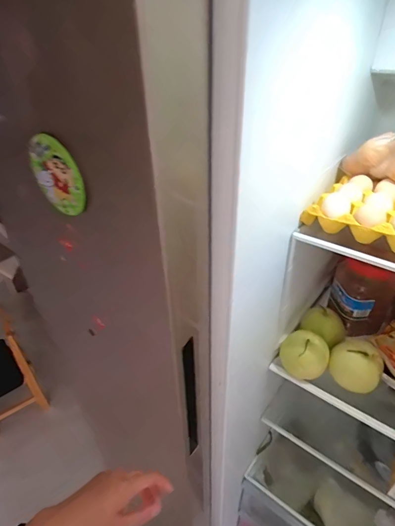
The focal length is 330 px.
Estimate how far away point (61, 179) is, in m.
0.359
